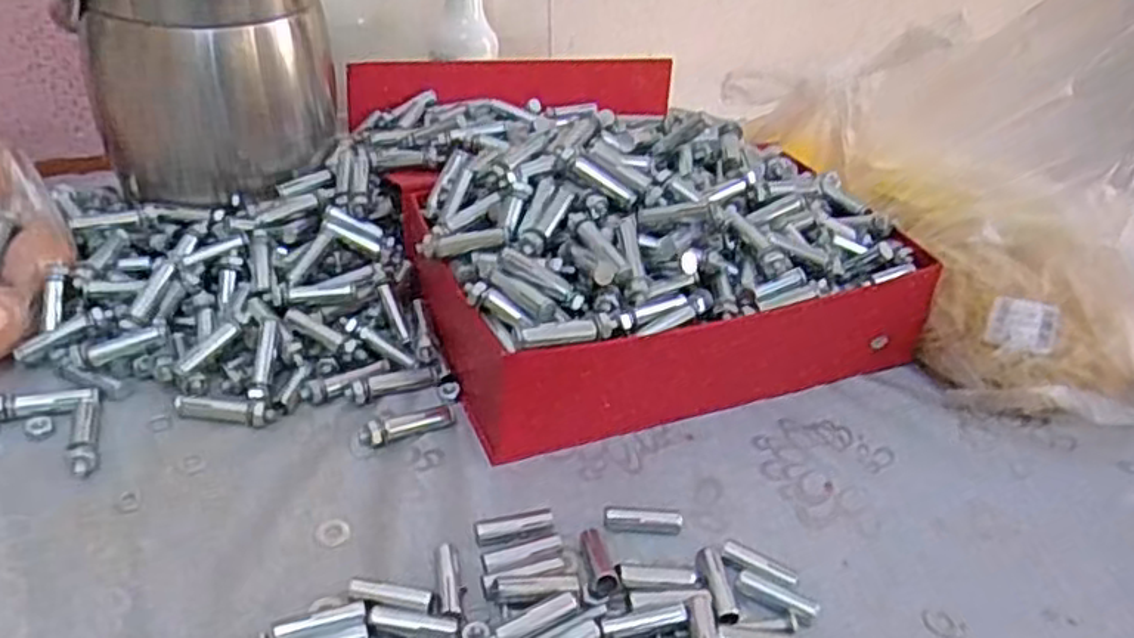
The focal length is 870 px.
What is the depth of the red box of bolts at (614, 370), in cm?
62.8
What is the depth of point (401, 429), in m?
0.487
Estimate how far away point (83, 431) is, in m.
0.462
